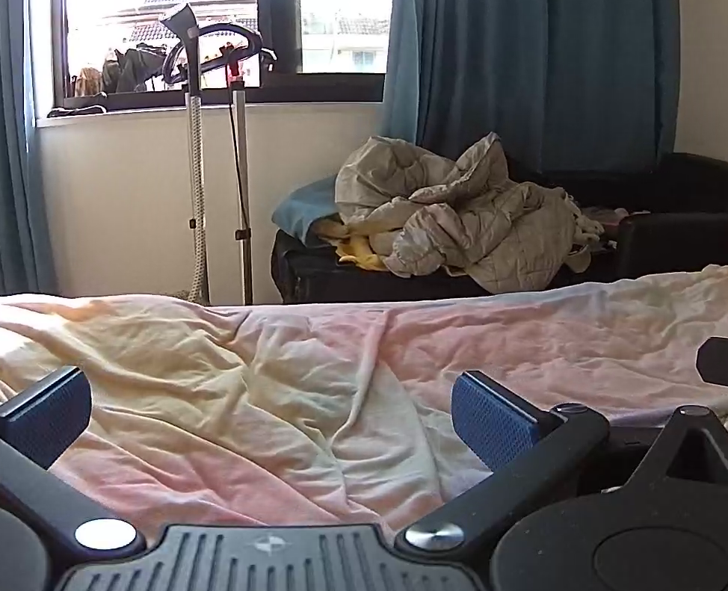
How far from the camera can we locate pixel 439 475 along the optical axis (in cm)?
46.1

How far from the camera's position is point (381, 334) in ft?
2.181

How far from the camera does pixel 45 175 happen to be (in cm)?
163.6

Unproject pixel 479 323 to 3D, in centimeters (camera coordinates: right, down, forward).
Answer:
(15.5, 3.8, 74.0)

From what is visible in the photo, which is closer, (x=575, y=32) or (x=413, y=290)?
(x=413, y=290)

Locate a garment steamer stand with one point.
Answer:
[201,159]

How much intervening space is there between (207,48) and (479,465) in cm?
126.7

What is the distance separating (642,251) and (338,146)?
101.3 cm

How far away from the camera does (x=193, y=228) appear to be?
1.595 metres

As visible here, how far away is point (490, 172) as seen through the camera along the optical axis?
145.6 centimetres

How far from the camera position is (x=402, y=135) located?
5.611 ft

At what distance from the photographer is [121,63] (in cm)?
177.6

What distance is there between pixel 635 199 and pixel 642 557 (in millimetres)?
2235

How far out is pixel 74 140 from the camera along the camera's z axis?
5.297ft

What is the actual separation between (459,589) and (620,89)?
87.02 inches

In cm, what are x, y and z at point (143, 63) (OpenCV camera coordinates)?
(-78.2, -84.1, 179.4)

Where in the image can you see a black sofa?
(686, 204)

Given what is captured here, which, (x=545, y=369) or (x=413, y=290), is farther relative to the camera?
(x=413, y=290)

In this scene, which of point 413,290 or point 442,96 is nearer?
point 413,290
